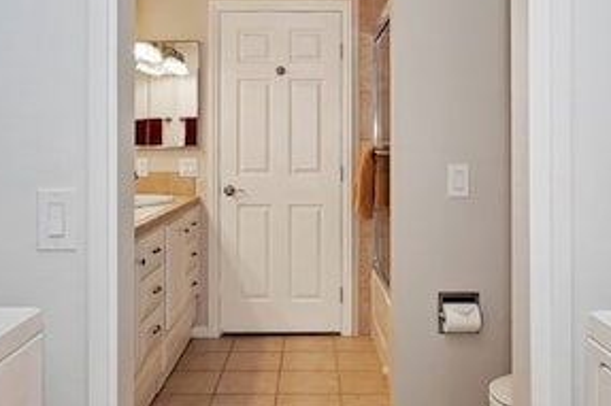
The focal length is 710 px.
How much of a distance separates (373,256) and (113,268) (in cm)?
309

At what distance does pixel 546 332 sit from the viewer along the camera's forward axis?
4.81ft

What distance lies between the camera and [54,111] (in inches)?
56.2

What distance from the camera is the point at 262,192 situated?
4568 mm

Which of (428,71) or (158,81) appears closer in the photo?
(428,71)

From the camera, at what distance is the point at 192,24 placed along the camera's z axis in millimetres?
4485

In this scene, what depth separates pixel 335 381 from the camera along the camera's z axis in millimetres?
3741

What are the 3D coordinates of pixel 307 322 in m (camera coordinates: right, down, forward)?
(0.02, 0.75, 4.64)

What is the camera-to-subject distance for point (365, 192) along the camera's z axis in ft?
13.4

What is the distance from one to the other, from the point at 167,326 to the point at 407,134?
5.66ft

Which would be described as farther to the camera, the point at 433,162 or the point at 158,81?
the point at 158,81

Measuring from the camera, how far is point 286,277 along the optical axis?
4622mm

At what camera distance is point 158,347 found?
344 cm

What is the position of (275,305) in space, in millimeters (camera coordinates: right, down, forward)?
(-190, 647, 4641)

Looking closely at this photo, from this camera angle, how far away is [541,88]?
4.67 ft

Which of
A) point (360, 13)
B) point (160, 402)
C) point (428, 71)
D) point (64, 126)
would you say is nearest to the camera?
point (64, 126)

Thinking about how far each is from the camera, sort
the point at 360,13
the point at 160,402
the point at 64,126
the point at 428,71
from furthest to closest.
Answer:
the point at 360,13
the point at 160,402
the point at 428,71
the point at 64,126

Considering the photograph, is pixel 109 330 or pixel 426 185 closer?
pixel 109 330

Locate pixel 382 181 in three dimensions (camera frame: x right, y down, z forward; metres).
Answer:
(0.42, -0.12, 3.90)

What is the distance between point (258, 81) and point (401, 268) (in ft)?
7.28

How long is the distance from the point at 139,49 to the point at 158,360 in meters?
1.94

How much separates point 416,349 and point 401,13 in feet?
4.08

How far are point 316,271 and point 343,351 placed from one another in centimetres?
58
